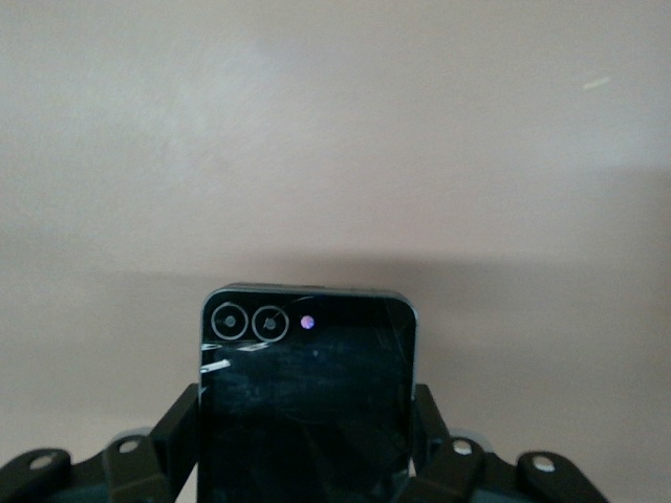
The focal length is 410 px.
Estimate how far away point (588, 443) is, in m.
0.257
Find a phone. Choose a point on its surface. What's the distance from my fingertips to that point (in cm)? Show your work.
Where the fingertips would meet: at (311, 400), depth ≈ 16.4 cm
Phone: at (308, 366), depth ≈ 13.7 cm
Ahead = object depth − fingertip depth = 13.7 − 16.4 = -2.7 cm
Right of the fingertips ≈ 0.1 cm
Down from the fingertips ≈ -2.1 cm
Total distance = √(ahead² + right² + down²) = √((-2.7)² + 0.1² + (-2.1)²) = 3.4 cm
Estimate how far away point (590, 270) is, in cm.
24.1
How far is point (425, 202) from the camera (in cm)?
23.0
